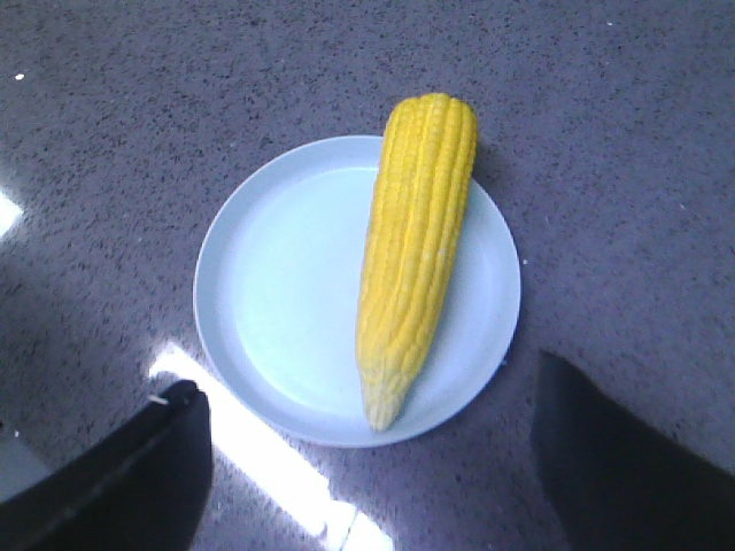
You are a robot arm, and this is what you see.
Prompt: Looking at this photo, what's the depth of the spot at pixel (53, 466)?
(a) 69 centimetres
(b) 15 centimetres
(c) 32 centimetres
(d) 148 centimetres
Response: (c)

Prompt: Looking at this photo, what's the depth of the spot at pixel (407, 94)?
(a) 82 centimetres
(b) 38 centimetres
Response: (b)

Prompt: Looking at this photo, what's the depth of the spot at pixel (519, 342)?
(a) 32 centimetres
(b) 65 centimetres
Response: (a)

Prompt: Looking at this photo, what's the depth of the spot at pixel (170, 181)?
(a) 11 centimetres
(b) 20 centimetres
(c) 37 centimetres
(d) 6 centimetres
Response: (c)

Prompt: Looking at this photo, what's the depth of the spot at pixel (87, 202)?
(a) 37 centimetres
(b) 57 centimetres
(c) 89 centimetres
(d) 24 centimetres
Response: (a)

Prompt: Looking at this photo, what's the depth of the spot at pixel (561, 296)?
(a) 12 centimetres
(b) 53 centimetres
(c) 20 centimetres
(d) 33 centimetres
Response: (d)

